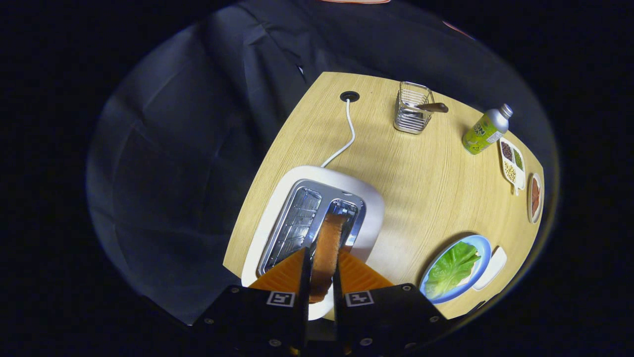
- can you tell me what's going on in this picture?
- a gripper is holding a slice of bread at a toaster on a wooden table, with a plate of leafy greens, a green and silver bottle, a wire basket and some small dishes of food nearby.
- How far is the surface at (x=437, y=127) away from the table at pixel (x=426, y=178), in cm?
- about 17.3 centimetres
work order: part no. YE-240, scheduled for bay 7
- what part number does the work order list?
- YE-240
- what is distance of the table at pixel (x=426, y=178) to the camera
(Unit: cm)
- about 29.8 centimetres
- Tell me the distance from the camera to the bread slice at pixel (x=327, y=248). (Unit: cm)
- about 11.4 centimetres
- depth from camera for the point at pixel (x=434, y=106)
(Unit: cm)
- about 17.7 centimetres
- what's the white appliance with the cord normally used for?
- toasting bread
